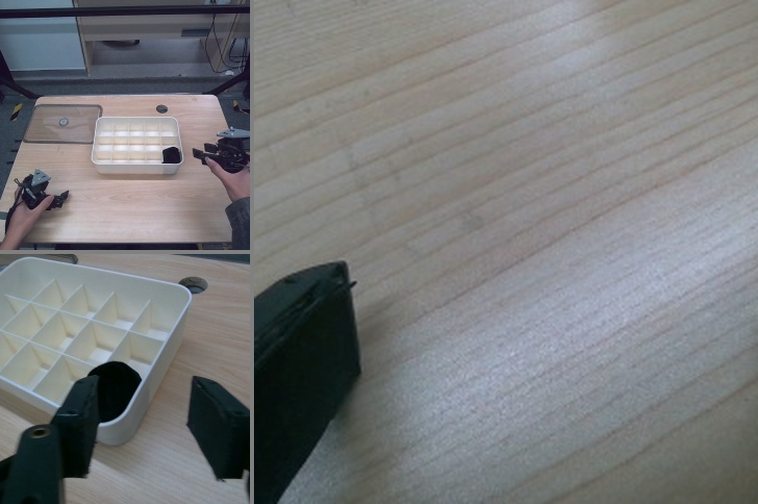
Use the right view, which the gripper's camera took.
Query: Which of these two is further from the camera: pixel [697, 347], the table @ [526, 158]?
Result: the table @ [526, 158]
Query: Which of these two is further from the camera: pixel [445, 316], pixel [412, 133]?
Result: pixel [412, 133]
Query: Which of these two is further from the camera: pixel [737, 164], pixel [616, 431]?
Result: pixel [737, 164]
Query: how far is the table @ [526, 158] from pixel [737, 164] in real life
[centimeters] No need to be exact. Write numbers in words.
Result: six centimetres
